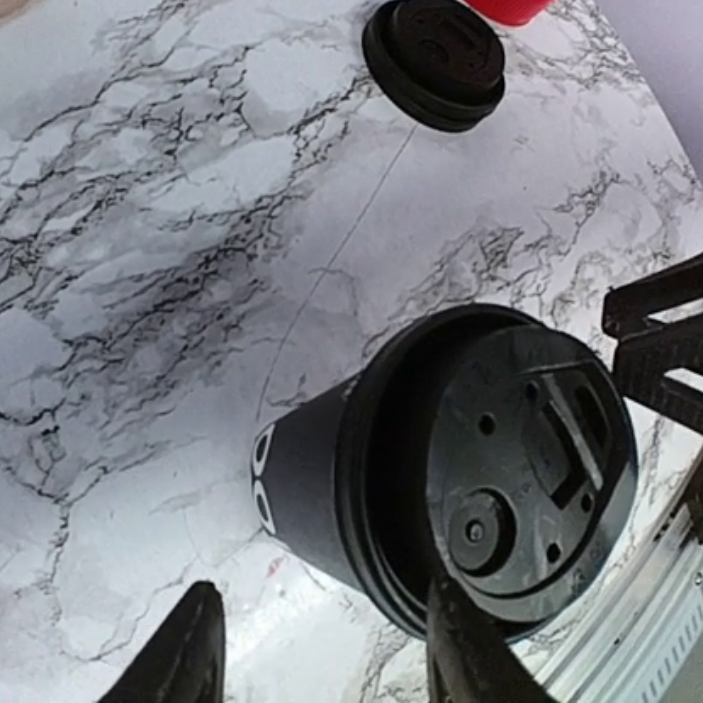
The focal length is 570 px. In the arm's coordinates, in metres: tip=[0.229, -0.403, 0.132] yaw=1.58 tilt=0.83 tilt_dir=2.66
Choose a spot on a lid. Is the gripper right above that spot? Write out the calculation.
Lid: at (435, 56)
Going straight down, the gripper lands at: (176, 531)
Gap right in the picture: about 0.119 m
Gap up in the picture: about 0.233 m
Picture right, in the arm's axes = (cos(yaw), sin(yaw)) = (cos(1.58), sin(1.58)) = (-0.009, 1.000)
Picture up, in the arm's axes = (-sin(yaw), cos(yaw)) = (-1.000, -0.009)
Move = gap right * picture right + gap up * picture up = 0.119 * (-0.009, 1.000) + 0.233 * (-1.000, -0.009) = (-0.234, 0.117) m
Target = tip + move = (0.229, -0.403) + (-0.234, 0.117) = (-0.005, -0.286) m
Distance to move = sqrt((-0.234)^2 + 0.117^2) = 0.262 m
Lined up (within 0.02 m)? 0.262 >= 0.02, so no
